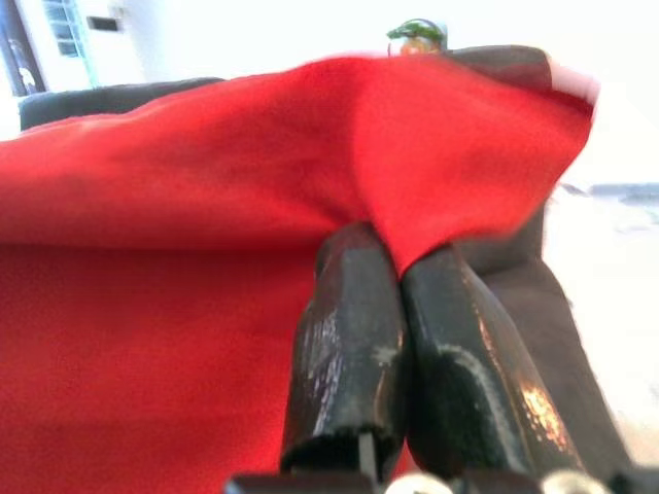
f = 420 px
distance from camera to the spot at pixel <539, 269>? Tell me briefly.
About 0.805 meters.
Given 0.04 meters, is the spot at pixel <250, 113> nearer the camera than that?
no
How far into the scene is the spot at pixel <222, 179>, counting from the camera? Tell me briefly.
I'd estimate 0.091 meters.
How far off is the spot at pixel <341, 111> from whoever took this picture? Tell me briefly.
That's 0.084 meters.
